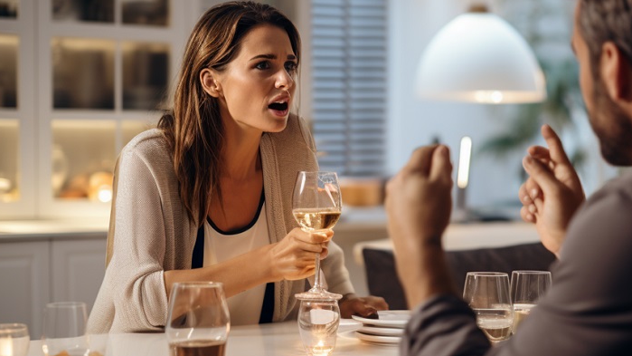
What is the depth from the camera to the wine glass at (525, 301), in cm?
174.5
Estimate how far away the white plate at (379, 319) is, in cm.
193.8
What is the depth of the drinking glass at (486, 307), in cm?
168.3
